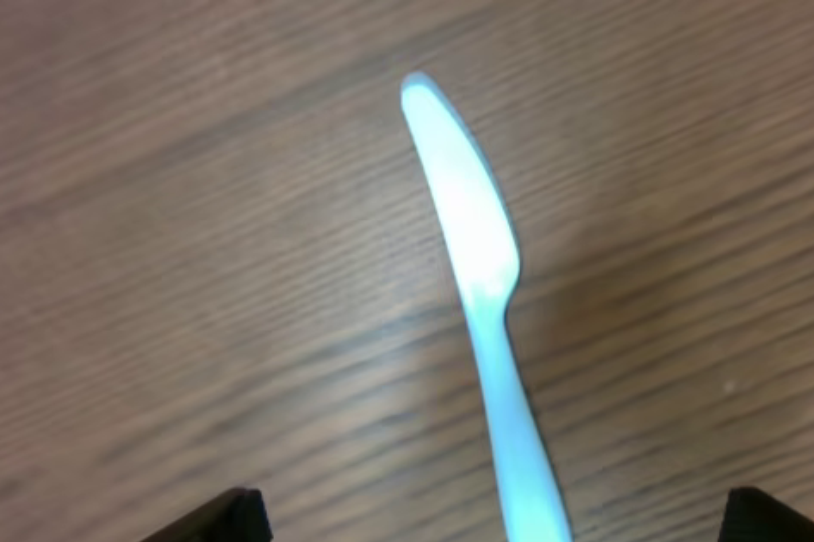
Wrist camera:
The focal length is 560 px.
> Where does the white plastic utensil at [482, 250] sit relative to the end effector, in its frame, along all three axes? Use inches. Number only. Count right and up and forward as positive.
[0, 0, 4]
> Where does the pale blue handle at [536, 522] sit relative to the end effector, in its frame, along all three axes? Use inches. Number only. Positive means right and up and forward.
[1, -3, 3]
